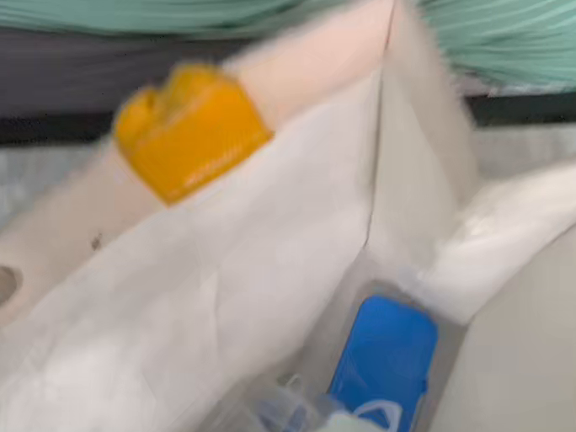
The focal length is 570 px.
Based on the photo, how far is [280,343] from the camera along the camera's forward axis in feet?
1.045

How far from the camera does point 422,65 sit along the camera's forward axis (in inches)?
6.35

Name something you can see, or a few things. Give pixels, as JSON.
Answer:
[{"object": "blue-ended clear case", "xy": [385, 365]}]

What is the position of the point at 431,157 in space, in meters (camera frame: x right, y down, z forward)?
(0.048, -0.018, 0.181)

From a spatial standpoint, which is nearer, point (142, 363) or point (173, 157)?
point (173, 157)

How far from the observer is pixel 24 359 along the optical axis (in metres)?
0.193

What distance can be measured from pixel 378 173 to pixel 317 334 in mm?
132

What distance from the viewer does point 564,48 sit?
1.277 feet

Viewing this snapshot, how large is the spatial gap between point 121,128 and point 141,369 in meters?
0.121

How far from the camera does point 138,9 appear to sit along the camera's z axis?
36.1 cm

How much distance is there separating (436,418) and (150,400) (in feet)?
0.508

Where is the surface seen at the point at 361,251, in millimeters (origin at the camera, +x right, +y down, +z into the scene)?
(46, 20, 338)

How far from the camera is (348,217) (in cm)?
28.2

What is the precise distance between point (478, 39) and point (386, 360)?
0.217 meters

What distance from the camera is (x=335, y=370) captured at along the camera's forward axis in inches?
12.88

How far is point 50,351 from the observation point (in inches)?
7.88

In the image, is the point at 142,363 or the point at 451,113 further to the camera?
the point at 142,363
